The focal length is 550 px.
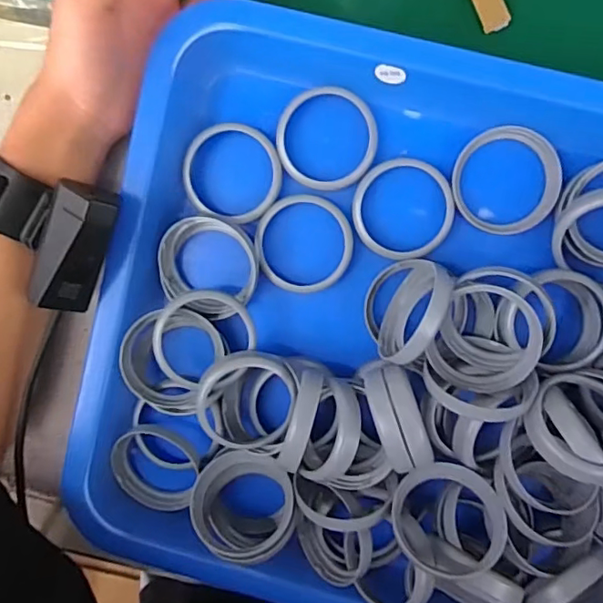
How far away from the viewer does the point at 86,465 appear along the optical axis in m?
0.322

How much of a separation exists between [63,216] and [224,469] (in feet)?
0.553

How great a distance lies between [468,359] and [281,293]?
0.384 feet

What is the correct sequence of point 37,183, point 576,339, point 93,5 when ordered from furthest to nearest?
point 576,339 > point 37,183 > point 93,5

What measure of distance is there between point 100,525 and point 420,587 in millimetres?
188

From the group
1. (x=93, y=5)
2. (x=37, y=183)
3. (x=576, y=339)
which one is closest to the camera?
(x=93, y=5)

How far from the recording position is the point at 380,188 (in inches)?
12.56

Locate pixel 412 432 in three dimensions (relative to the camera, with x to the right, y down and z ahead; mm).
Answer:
(58, 68, 284)

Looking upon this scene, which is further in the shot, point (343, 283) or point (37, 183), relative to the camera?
point (343, 283)

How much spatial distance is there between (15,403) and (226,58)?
0.775 ft

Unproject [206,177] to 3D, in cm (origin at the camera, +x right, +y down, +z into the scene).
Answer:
(-5.8, -7.6, 33.5)

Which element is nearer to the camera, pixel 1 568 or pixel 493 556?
pixel 493 556

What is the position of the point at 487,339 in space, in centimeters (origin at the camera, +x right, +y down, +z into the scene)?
(10.9, 2.2, 31.9)

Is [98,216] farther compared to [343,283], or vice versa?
[343,283]

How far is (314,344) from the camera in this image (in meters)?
0.341

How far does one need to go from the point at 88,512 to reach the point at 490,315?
264mm

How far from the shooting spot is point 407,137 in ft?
1.063

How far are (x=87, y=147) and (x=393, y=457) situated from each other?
0.781 feet

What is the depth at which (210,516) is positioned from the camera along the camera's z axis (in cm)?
33.3

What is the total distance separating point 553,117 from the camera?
12.25 inches

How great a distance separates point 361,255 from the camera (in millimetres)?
329

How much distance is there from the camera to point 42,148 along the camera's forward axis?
0.291m

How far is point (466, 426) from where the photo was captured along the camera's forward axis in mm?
297
